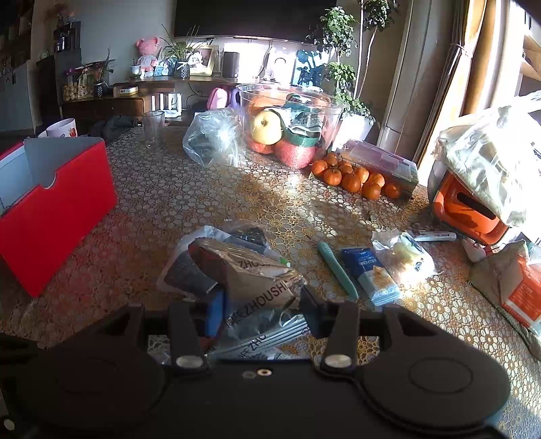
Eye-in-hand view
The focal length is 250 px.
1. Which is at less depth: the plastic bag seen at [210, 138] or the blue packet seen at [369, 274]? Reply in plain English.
Checking the plastic bag seen at [210, 138] against the blue packet seen at [369, 274], the one with less depth is the blue packet.
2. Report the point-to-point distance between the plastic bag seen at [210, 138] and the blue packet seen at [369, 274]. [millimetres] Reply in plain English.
The estimated distance from the blue packet seen at [369, 274] to the plastic bag seen at [210, 138] is 360 mm.
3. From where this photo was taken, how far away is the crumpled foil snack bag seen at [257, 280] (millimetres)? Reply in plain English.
Measured from the camera, the crumpled foil snack bag seen at [257, 280] is 132 mm away.
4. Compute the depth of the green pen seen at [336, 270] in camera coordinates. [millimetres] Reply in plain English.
Measured from the camera, the green pen seen at [336, 270] is 292 mm away.
